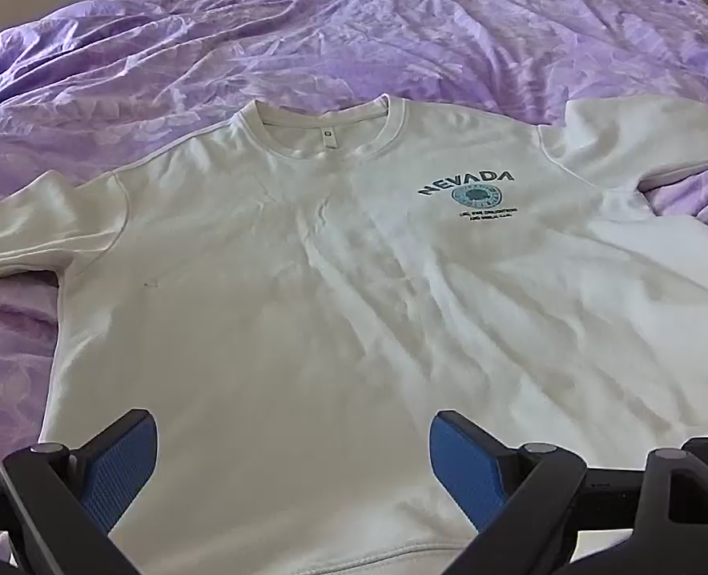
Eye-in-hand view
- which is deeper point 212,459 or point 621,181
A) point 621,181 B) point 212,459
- A) point 621,181
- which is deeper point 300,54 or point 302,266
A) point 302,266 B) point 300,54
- B) point 300,54
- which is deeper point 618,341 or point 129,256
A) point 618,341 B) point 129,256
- B) point 129,256
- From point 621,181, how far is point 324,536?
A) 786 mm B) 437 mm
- B) 437 mm
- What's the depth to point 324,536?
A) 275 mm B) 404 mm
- A) 275 mm
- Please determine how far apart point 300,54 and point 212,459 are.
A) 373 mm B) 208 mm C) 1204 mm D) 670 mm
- D) 670 mm
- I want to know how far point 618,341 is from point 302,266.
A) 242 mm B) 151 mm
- A) 242 mm
